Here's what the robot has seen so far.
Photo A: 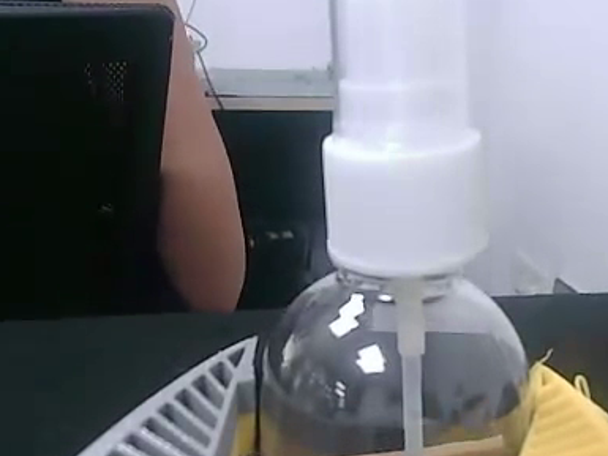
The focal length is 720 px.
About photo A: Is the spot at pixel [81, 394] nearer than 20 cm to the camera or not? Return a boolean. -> False
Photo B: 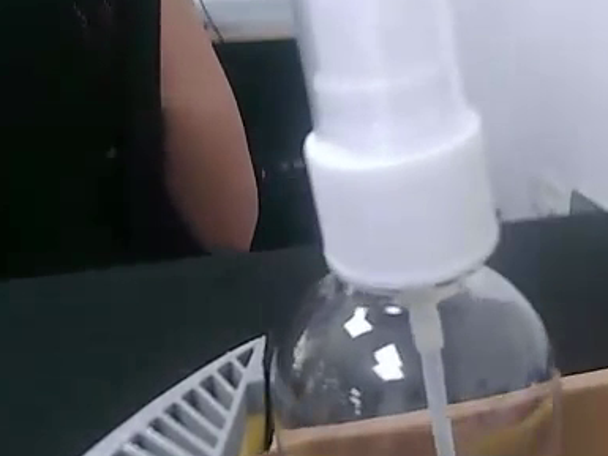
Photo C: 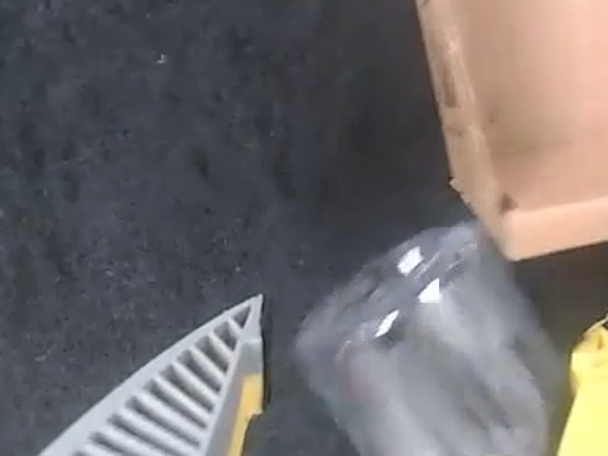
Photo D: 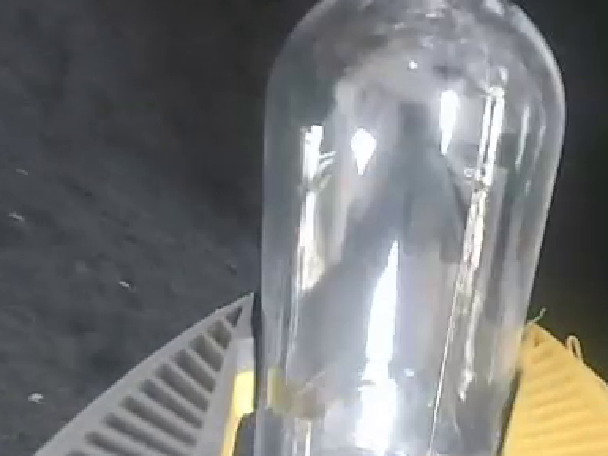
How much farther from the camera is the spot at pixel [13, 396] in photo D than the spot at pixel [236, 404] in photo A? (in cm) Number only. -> 5.5
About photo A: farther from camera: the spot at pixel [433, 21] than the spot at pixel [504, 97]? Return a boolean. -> False
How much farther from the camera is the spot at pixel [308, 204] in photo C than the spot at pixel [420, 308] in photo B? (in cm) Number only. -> 5.6
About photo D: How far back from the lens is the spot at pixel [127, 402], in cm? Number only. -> 10.3
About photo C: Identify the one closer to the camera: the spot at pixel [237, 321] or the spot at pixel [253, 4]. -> spot at pixel [237, 321]
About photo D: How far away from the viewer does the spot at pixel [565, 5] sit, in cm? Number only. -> 11.9
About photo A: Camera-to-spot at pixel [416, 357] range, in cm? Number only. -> 10.3
